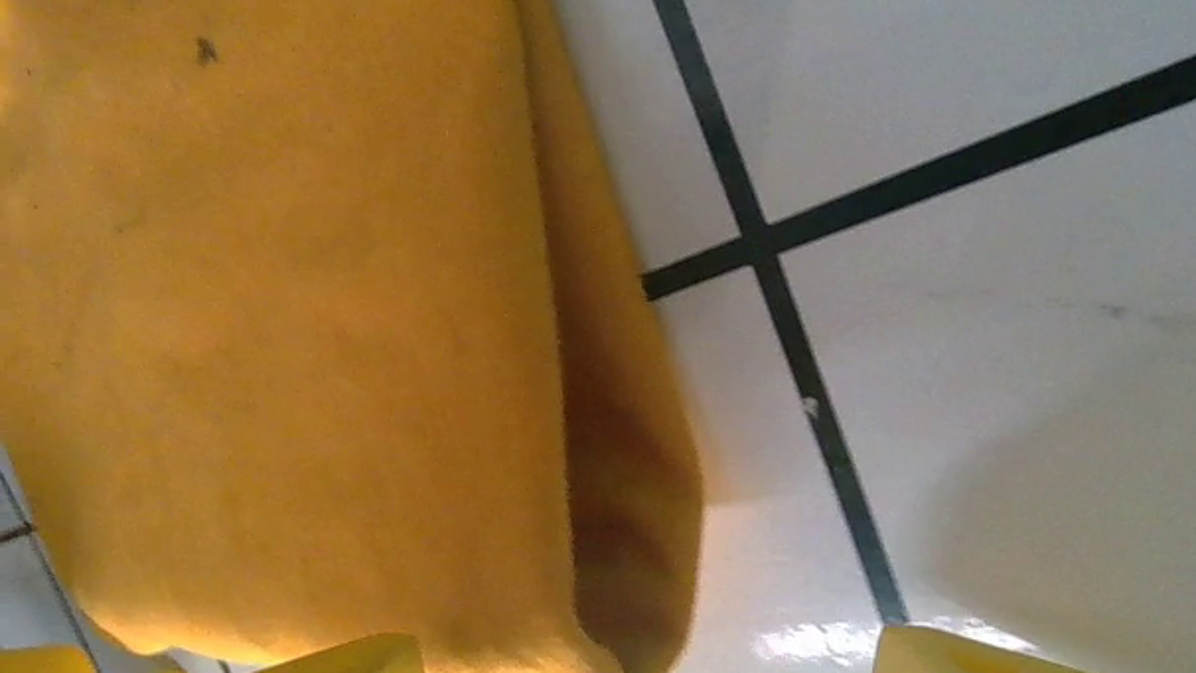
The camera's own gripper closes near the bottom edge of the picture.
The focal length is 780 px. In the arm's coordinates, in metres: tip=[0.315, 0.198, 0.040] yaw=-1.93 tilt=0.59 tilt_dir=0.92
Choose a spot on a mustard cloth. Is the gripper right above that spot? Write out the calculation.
Mustard cloth: pixel (340, 385)
Where the gripper would land: (747, 568)
Gap right in the image ≈ -0.065 m
Gap up in the image ≈ 0.024 m
Image right, in the arm's axes = (cos(yaw), sin(yaw)) = (cos(-1.93), sin(-1.93)) = (-0.352, -0.936)
Image up, in the arm's axes = (-sin(yaw), cos(yaw)) = (0.936, -0.352)
Move = gap right · image right + gap up · image up = -0.065 · (-0.352, -0.936) + 0.024 · (0.936, -0.352) = (0.045, 0.052) m
New position = tip + move = (0.315, 0.198) + (0.045, 0.052) = (0.360, 0.250) m
Distance to move = √(0.045² + 0.052²) = 0.069 m
Lined up (within 0.02 m)? 0.069 ≥ 0.02, so no
